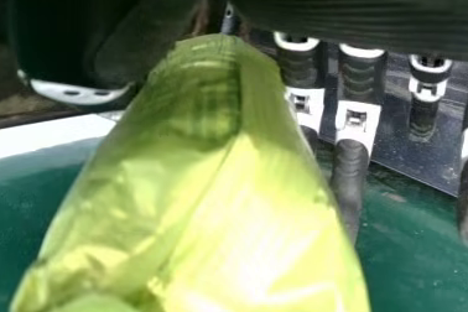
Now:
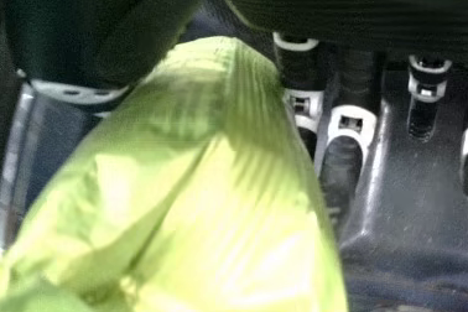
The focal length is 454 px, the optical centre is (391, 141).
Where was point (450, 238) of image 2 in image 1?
out of view
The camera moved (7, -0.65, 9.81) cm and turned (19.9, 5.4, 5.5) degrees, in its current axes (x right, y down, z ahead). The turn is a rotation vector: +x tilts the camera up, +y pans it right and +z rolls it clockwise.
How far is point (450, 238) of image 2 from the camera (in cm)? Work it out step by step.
Same point in image 1: out of view, so can't triangulate
Depth by eye: about 41.1 cm
